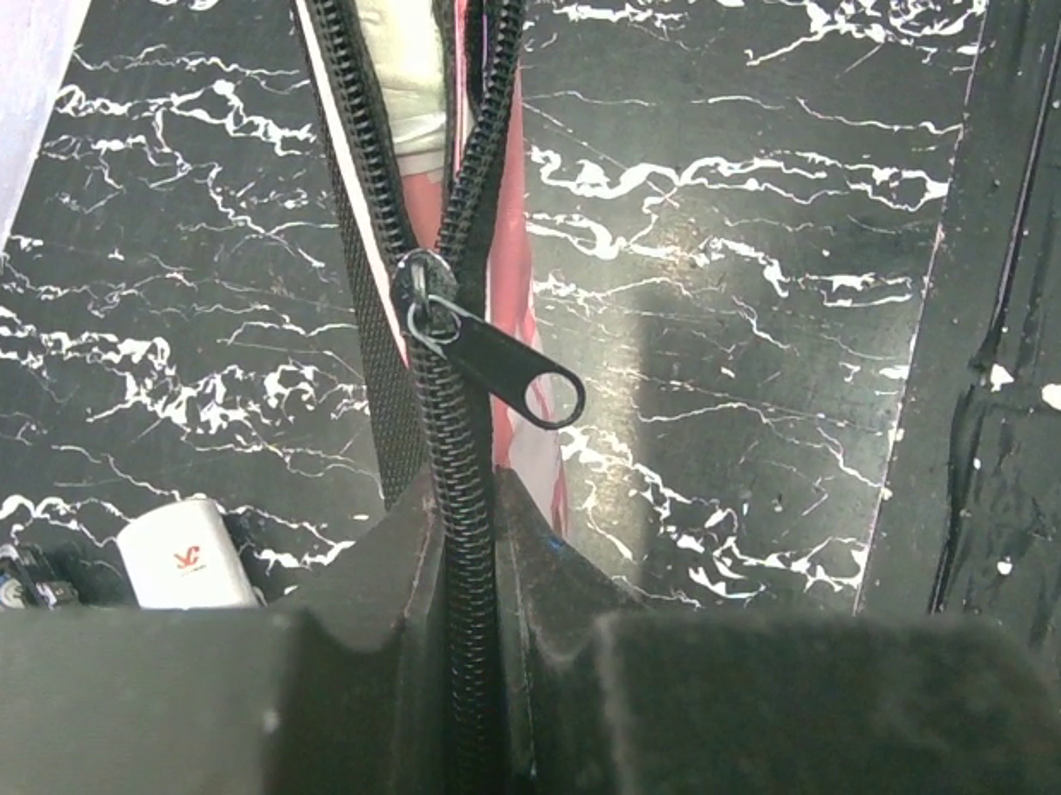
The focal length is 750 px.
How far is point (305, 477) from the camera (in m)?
0.50
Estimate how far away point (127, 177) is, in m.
0.61
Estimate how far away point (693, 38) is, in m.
0.47
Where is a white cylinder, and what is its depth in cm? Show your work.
Pixel: (179, 555)
Edge pixels: (133, 585), (234, 547)
Apparent size = √((234 - 133)² + (585 - 547)²) = 108 px
Real size ≈ 6.6 cm
Depth = focal length × real size / apparent size = 750 × 6.6 / 108 = 45.8 cm
